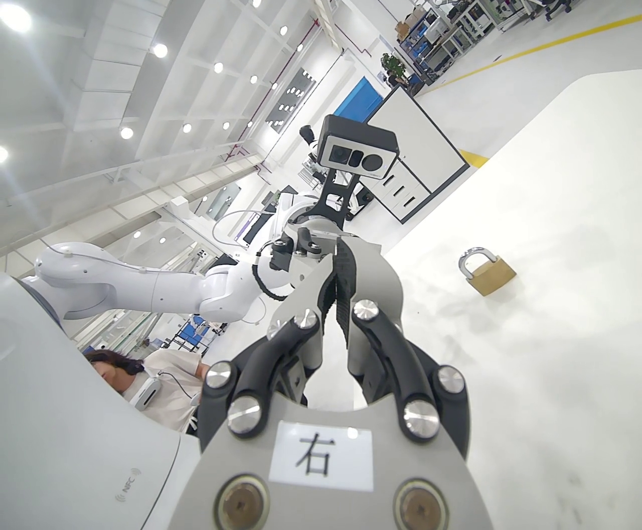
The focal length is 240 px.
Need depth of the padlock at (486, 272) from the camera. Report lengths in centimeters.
Roughly 26.6 centimeters
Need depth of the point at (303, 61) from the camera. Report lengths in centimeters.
Roughly 534.8 centimeters
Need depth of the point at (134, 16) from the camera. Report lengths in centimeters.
Roughly 222.9 centimeters
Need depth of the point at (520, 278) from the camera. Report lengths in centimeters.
Roughly 25.3 centimeters
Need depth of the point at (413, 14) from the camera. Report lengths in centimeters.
Roughly 402.1 centimeters
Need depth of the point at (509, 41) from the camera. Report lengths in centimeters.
Roughly 310.5 centimeters
